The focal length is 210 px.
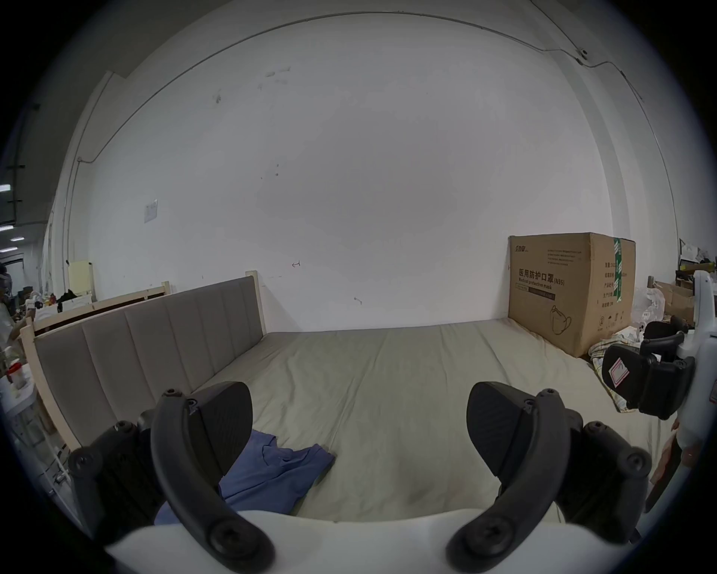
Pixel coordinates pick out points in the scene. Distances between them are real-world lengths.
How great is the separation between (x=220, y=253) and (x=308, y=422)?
1.176 meters

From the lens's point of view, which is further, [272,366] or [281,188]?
[281,188]

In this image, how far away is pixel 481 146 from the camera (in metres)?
0.938

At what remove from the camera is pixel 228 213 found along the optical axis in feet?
3.697

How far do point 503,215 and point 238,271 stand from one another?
1.634 m

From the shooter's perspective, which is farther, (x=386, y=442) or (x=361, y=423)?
(x=361, y=423)

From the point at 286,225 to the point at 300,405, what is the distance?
93.0cm

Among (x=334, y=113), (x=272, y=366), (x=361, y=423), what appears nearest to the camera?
(x=361, y=423)

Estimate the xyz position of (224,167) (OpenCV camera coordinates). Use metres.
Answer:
(-0.892, -0.801, 1.078)

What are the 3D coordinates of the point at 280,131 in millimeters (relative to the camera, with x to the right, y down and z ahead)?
(-481, -961, 1021)

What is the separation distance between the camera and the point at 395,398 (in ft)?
1.835

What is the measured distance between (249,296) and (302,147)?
35.42 inches

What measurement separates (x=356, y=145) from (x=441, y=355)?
114.2cm

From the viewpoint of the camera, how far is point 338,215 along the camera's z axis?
1.089 metres

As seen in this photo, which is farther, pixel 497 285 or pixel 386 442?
pixel 497 285

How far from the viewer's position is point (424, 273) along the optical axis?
1108 mm

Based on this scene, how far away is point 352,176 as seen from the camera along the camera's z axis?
104.8 centimetres

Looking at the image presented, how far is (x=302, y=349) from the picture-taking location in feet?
3.115

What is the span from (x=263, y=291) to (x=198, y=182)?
95.9 centimetres

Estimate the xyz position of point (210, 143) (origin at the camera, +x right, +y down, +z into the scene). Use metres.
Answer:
(-1.068, -1.044, 1.050)

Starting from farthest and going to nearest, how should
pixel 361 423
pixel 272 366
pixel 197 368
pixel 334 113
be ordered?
1. pixel 334 113
2. pixel 272 366
3. pixel 197 368
4. pixel 361 423

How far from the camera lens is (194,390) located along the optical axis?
565mm

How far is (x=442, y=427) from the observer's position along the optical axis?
0.420 metres
